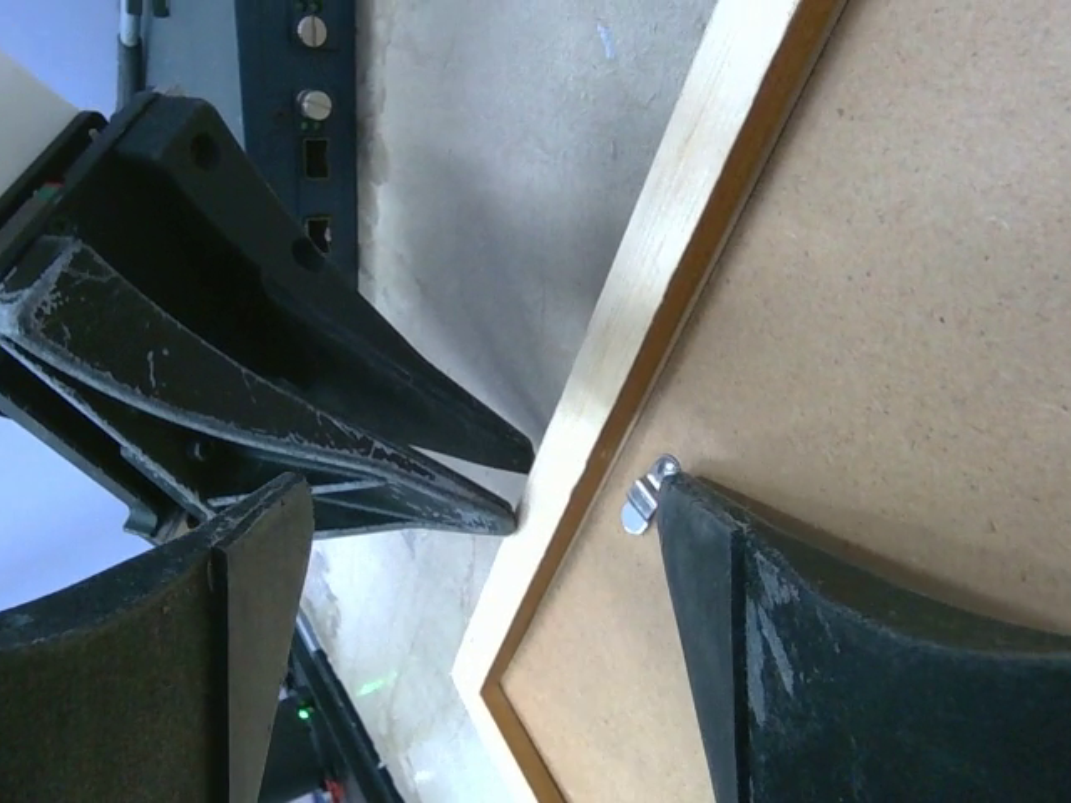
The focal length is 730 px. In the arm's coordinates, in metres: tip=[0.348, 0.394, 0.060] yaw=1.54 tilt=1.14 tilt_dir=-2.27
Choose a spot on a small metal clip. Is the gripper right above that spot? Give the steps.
Small metal clip: at (640, 506)
Spot straight below the gripper: (607, 459)
Gap right in the image ≈ 0.007 m
Gap up in the image ≈ -0.009 m
Image right, in the arm's axes = (cos(yaw), sin(yaw)) = (cos(1.54), sin(1.54)) = (0.031, 1.000)
Image up, in the arm's axes = (-sin(yaw), cos(yaw)) = (-1.000, 0.031)
Move = gap right × image right + gap up × image up = 0.007 × (0.031, 1.000) + (-0.009) × (-1.000, 0.031) = (0.009, 0.007) m
New position = tip + move = (0.348, 0.394) + (0.009, 0.007) = (0.357, 0.401) m
Length of the move = √(0.009² + 0.007²) = 0.011 m
Lined up (within 0.02 m)? 0.011 < 0.02, so yes
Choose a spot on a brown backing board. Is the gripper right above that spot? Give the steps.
Brown backing board: at (921, 385)
Spot straight below the gripper: (607, 459)
Gap right in the image ≈ 0.063 m
Gap up in the image ≈ 0.032 m
Image right, in the arm's axes = (cos(yaw), sin(yaw)) = (cos(1.54), sin(1.54)) = (0.031, 1.000)
Image up, in the arm's axes = (-sin(yaw), cos(yaw)) = (-1.000, 0.031)
Move = gap right × image right + gap up × image up = 0.063 × (0.031, 1.000) + 0.032 × (-1.000, 0.031) = (-0.030, 0.064) m
New position = tip + move = (0.348, 0.394) + (-0.030, 0.064) = (0.318, 0.458) m
Length of the move = √((-0.030)² + 0.064²) = 0.071 m
Lined up (within 0.02 m)? 0.071 ≥ 0.02, so no
